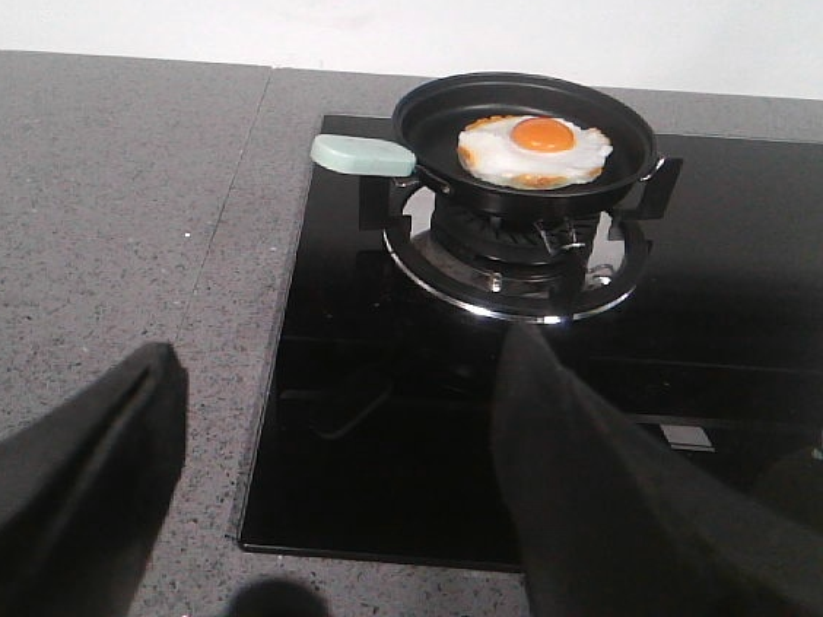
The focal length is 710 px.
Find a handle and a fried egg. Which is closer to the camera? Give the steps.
Handle: at (342, 153), depth ≈ 36.2 cm
Fried egg: at (509, 150), depth ≈ 45.6 cm
Compare the depths: 36.2 < 45.6
Answer: handle
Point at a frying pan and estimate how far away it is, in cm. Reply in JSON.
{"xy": [432, 114], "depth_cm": 50.2}
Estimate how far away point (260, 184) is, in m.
0.558
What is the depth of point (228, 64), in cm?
73.1
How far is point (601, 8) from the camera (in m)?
0.675
